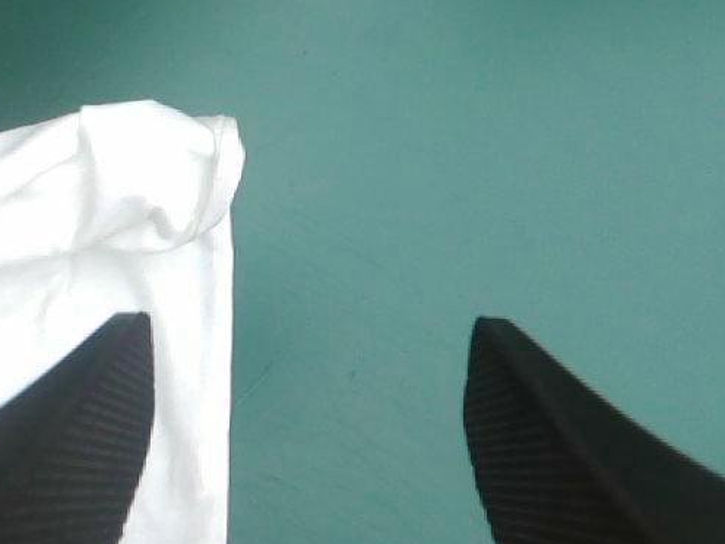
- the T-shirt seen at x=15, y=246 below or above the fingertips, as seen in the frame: Above
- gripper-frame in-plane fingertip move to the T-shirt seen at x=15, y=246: Left 117 millimetres; down 55 millimetres
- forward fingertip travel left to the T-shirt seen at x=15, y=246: 157 millimetres
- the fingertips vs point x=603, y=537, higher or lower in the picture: Higher
